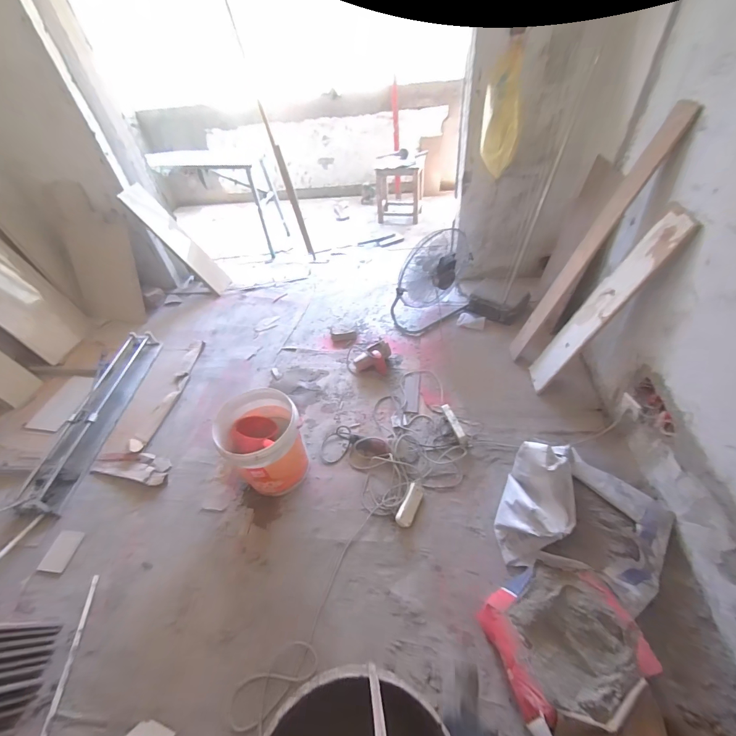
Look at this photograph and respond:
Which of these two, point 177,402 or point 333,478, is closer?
point 333,478

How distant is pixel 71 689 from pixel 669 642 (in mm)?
1715

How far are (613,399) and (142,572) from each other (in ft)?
6.039

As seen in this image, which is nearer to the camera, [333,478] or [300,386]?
[333,478]

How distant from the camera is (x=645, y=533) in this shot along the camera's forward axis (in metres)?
1.102

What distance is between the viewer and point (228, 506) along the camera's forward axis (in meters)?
1.398

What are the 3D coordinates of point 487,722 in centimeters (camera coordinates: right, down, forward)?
(31.3, 92.8, 94.6)

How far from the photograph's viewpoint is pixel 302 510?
1.373m

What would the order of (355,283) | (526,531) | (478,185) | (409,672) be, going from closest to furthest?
(409,672) → (526,531) → (478,185) → (355,283)

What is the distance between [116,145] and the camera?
1899 mm

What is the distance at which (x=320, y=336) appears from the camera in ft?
6.484

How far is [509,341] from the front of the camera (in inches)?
70.37

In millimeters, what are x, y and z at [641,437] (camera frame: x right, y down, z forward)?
(947, 240, 1250)

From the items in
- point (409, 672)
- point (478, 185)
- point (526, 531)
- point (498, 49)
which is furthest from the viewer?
point (478, 185)

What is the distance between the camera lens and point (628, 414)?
1274 millimetres

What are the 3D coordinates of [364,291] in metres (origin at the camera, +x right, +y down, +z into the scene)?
(-0.021, -0.461, 2.185)

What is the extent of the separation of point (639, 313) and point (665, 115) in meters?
0.604

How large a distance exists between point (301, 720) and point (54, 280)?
254.7cm

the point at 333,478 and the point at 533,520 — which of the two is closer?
the point at 533,520

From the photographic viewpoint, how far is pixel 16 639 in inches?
42.48

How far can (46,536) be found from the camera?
1.313m

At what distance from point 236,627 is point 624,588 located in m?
1.178

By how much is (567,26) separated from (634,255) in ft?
2.886
